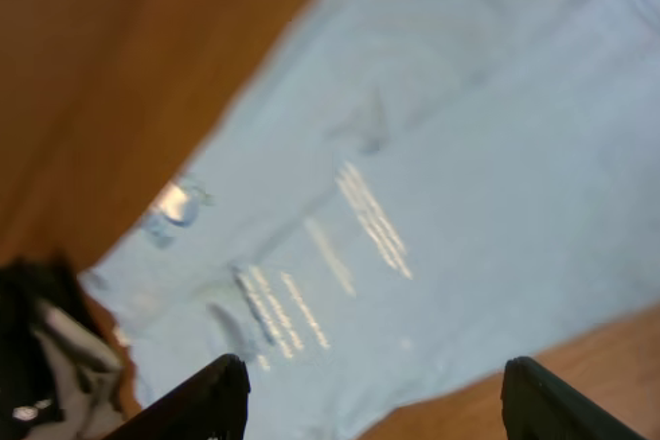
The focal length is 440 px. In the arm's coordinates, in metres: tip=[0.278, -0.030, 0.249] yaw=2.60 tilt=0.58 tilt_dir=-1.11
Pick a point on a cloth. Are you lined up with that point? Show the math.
Cloth: pixel (499, 159)
Where the gripper would land: (546, 227)
Gap right in the picture ≈ -0.037 m
Gap up in the picture ≈ 0.049 m
Picture right, in the arm's axes = (cos(yaw), sin(yaw)) = (cos(2.60), sin(2.60)) = (-0.857, 0.516)
Picture up, in the arm's axes = (-sin(yaw), cos(yaw)) = (-0.516, -0.857)
Move = gap right * picture right + gap up * picture up = -0.037 * (-0.857, 0.516) + 0.049 * (-0.516, -0.857) = (0.006, -0.061) m
Target = tip + move = (0.278, -0.030) + (0.006, -0.061) = (0.284, -0.091) m
Length of the move = sqrt(0.006^2 + (-0.061)^2) = 0.061 m
Lined up (within 0.02 m)? 0.061 >= 0.02, so no
